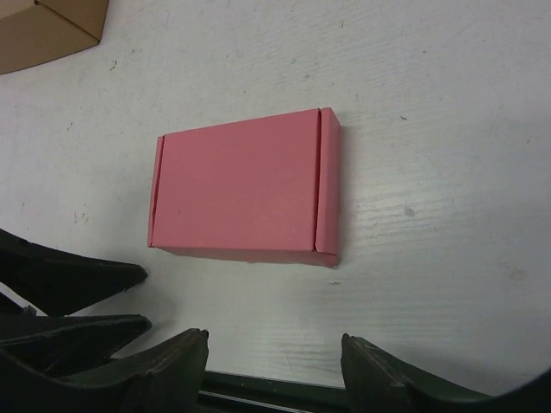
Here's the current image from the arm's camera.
In this image, is the surface at column 150, row 238 over 10 cm away from the camera? Reply YES or NO.
=> YES
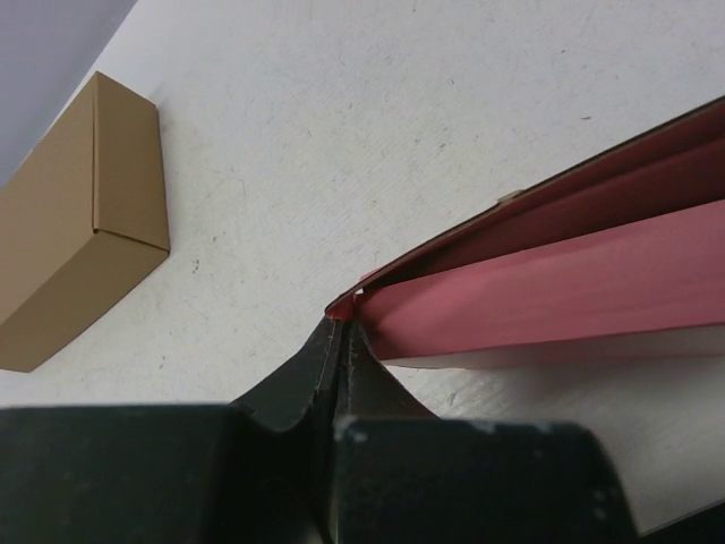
In this image, is the surface at column 658, row 116 over 11 cm away from the camera? Reply YES or NO.
=> YES
